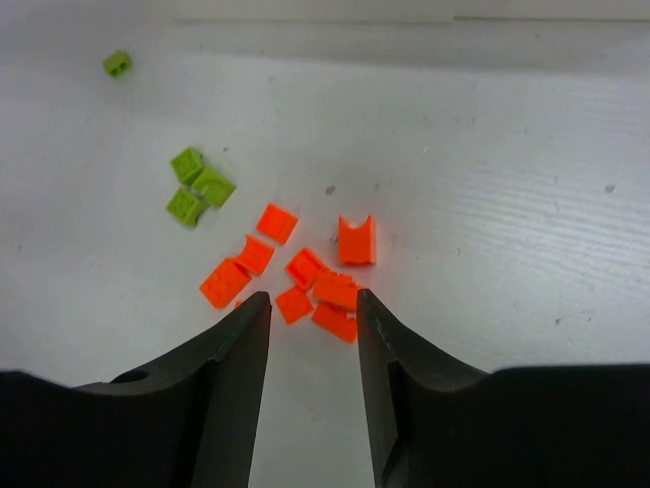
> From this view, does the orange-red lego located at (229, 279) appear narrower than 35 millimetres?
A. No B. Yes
B. Yes
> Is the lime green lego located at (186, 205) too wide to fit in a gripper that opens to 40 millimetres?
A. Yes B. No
B. No
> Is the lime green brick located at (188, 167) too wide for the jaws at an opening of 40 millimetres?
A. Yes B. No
B. No
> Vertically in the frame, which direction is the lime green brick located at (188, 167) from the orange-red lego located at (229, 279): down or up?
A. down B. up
B. up
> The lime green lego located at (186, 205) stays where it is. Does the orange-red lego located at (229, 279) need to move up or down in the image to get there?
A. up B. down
A. up
